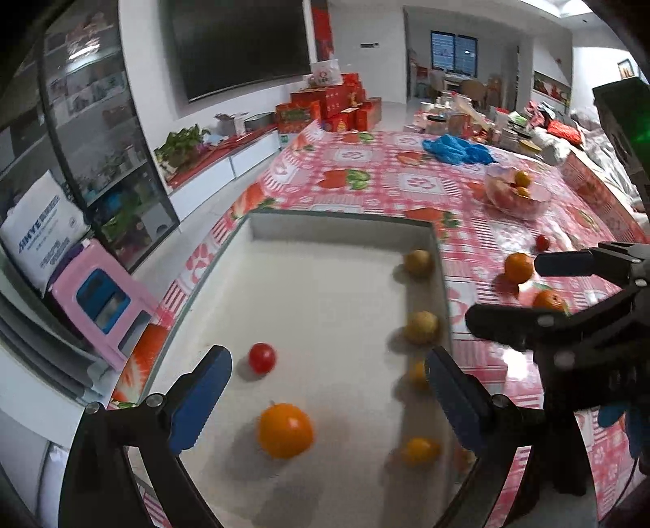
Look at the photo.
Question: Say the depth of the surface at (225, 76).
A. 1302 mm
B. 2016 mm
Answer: A

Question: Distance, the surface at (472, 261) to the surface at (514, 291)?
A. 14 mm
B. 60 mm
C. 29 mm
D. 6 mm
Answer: B

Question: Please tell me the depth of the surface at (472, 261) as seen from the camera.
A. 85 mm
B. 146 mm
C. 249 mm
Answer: C

